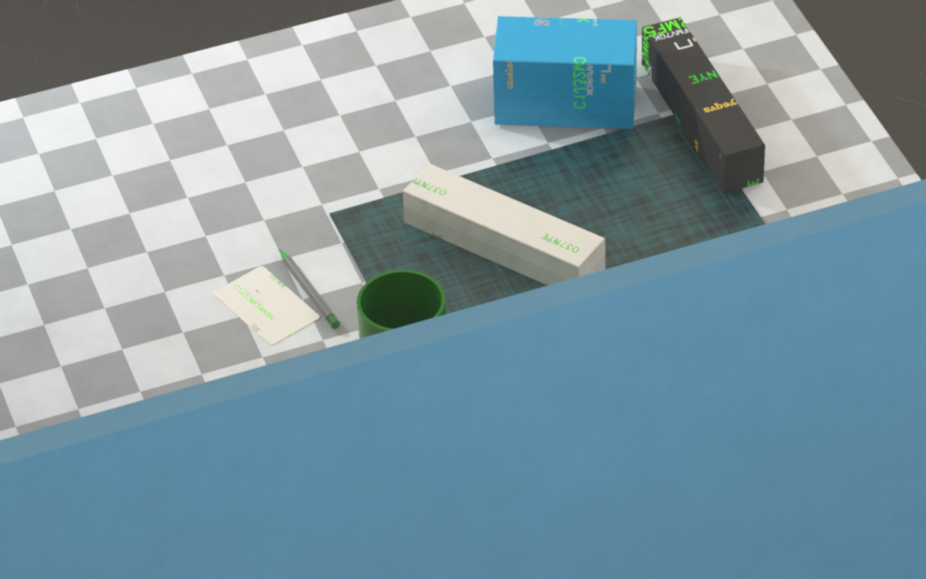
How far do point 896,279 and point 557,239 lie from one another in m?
0.715

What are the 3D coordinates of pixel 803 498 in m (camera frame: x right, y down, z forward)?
(0.237, 0.145, 2.314)

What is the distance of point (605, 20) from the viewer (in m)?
3.033

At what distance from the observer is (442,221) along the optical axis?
9.599ft

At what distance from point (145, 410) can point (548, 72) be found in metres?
1.035

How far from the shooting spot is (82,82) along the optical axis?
3115 millimetres

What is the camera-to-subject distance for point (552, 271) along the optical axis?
2880mm

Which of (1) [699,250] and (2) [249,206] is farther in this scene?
(2) [249,206]

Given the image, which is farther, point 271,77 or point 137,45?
point 137,45

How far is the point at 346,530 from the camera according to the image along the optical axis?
216.4cm

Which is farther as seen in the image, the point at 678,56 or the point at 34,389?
the point at 678,56

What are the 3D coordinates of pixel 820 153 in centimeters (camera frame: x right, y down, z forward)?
(32.5, -12.3, 301.4)

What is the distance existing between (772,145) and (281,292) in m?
0.477

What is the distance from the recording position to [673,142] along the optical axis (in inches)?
119.14

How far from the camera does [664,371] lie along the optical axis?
2.173 metres

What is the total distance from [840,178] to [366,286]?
478mm

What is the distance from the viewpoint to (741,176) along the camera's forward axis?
296.7cm
